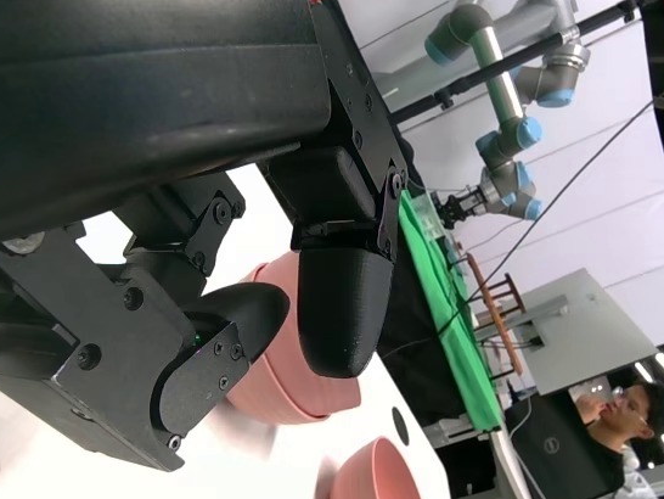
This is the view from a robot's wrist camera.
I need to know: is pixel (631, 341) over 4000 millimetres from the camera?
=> no
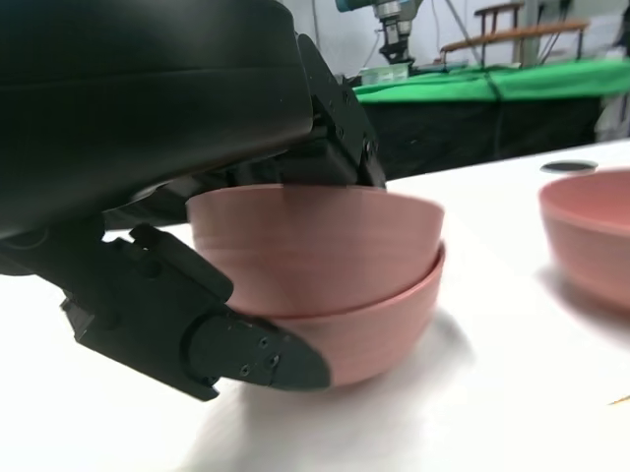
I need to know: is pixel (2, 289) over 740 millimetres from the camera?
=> no
